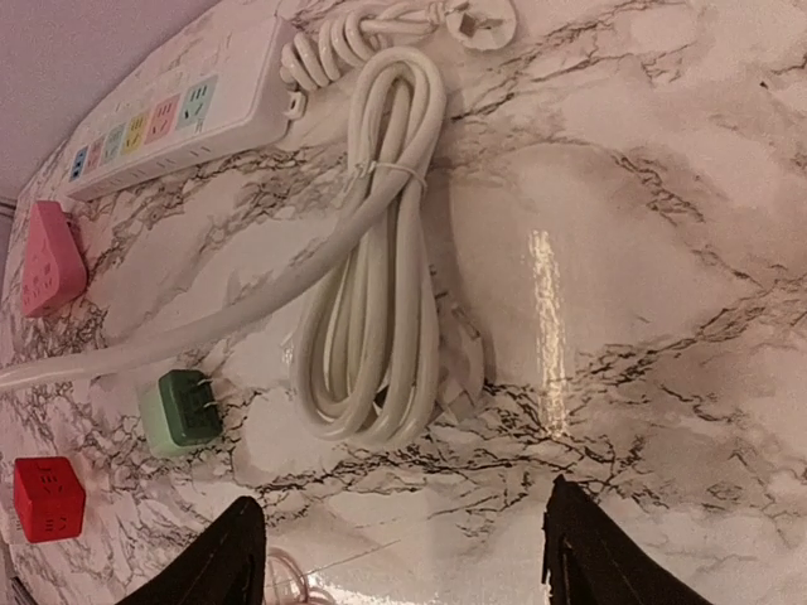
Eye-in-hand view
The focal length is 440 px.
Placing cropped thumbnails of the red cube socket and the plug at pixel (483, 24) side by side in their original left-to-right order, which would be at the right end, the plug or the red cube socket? The plug.
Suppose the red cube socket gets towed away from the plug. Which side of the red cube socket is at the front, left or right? Left.
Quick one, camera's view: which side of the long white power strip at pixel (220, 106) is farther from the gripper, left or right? Left.
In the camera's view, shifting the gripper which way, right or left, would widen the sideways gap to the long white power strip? Right.
